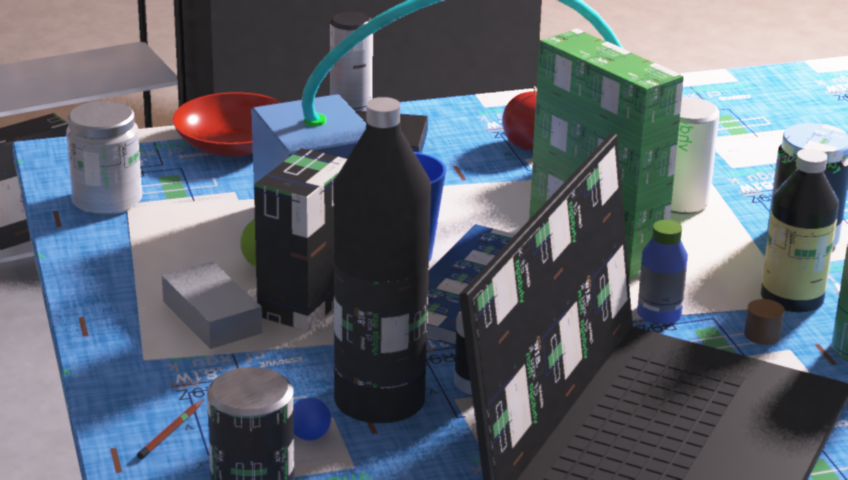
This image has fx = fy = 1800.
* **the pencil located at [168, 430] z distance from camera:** 1.7 m
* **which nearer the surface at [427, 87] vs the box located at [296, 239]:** the box located at [296, 239]
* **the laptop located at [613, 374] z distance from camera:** 1.8 m
